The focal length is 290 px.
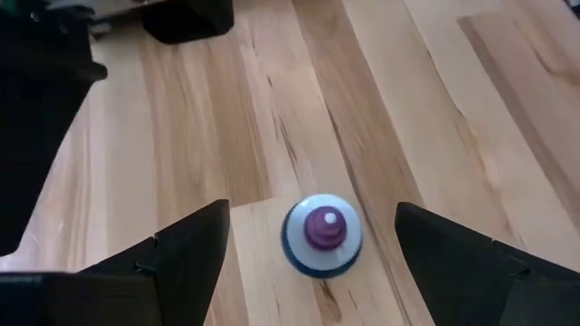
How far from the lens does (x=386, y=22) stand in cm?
25.5

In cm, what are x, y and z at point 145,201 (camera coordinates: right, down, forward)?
(-10.6, 2.6, 21.1)

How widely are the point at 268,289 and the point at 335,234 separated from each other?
10.9cm

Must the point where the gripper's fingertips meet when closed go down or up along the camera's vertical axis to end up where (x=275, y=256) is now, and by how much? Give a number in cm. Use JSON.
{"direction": "down", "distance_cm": 4.2}

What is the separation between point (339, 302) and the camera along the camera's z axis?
7.23 inches

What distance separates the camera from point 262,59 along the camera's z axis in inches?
9.76

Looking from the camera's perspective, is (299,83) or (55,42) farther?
(299,83)

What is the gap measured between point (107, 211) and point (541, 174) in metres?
0.31

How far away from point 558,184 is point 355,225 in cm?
18.7

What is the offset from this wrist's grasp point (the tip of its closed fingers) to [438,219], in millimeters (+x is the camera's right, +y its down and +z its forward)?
(35, -2, -19)

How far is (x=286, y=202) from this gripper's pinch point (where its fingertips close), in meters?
0.10

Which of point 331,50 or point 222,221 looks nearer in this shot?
point 222,221

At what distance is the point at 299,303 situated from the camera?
184 mm

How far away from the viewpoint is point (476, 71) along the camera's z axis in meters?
0.23

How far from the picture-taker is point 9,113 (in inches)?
3.99

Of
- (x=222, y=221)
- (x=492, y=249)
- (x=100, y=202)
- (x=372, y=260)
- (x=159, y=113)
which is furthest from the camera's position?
(x=159, y=113)

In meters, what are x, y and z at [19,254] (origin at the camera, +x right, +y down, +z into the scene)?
(-0.190, 0.062, 0.202)

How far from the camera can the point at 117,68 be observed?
0.828 ft

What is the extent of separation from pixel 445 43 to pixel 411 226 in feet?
0.69

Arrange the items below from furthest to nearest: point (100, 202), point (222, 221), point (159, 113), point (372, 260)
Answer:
point (159, 113) > point (100, 202) > point (372, 260) > point (222, 221)

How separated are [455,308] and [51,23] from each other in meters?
0.15

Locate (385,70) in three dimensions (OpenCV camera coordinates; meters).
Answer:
(0.076, -0.078, 0.238)

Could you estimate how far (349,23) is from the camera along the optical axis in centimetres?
25.6

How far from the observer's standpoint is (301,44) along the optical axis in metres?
0.25

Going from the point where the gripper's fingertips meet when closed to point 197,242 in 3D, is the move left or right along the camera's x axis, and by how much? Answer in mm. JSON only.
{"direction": "left", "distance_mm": 35}

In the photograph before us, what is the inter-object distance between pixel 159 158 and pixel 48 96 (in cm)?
11.2

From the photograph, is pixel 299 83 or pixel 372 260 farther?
pixel 299 83
